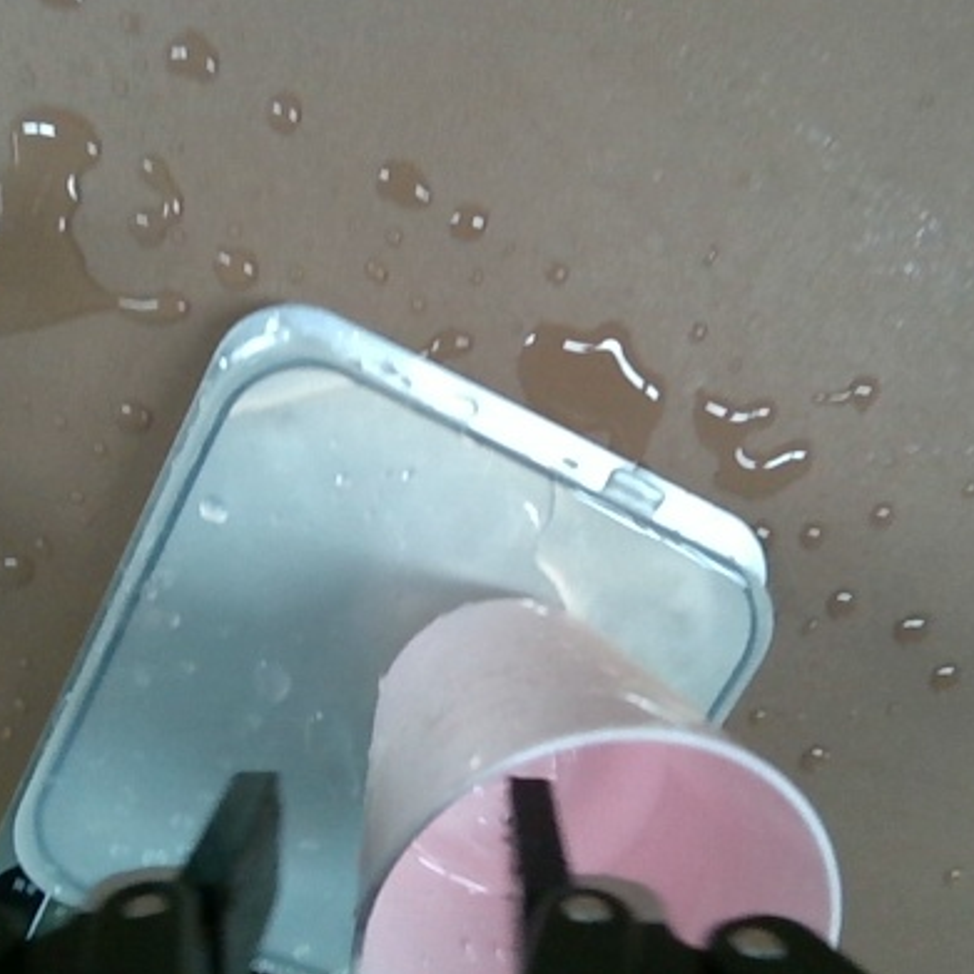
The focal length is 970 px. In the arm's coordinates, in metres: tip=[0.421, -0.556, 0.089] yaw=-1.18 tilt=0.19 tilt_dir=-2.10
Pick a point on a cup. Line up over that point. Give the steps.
Cup: pixel (506, 688)
Where the gripper would land: (390, 866)
Gap right in the picture ≈ 0.019 m
Gap up in the picture ≈ 0.031 m
Picture right, in the arm's axes = (cos(yaw), sin(yaw)) = (cos(-1.18), sin(-1.18)) = (0.381, -0.925)
Picture up, in the arm's axes = (-sin(yaw), cos(yaw)) = (0.925, 0.381)
Move = gap right × picture right + gap up × picture up = 0.019 × (0.381, -0.925) + 0.031 × (0.925, 0.381) = (0.036, -0.006) m
Target = tip + move = (0.421, -0.556) + (0.036, -0.006) = (0.457, -0.562) m
Distance to move = √(0.036² + (-0.006)²) = 0.036 m
Lined up to begin with (within 0.02 m)? 0.036 ≥ 0.02, so no
